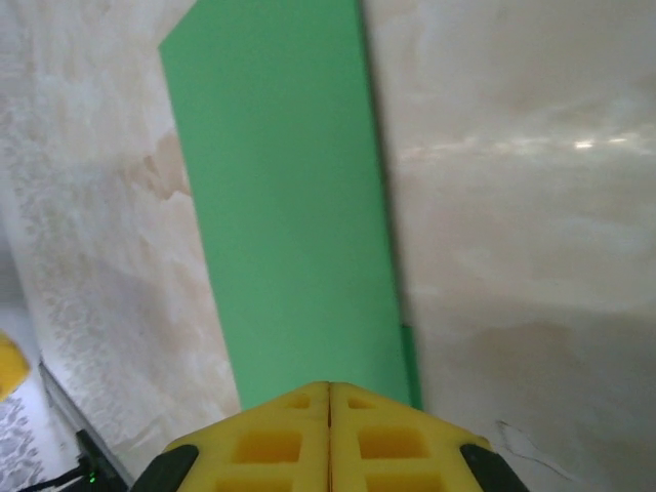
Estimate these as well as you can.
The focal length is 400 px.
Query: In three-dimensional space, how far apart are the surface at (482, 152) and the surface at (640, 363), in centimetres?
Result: about 5 centimetres
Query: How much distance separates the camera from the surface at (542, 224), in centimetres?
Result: about 7 centimetres
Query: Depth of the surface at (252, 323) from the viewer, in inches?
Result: about 6 inches
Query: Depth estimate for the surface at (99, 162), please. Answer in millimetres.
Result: about 229 millimetres
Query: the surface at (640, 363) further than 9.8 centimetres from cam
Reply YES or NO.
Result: NO
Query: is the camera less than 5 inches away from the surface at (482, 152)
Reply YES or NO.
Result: YES
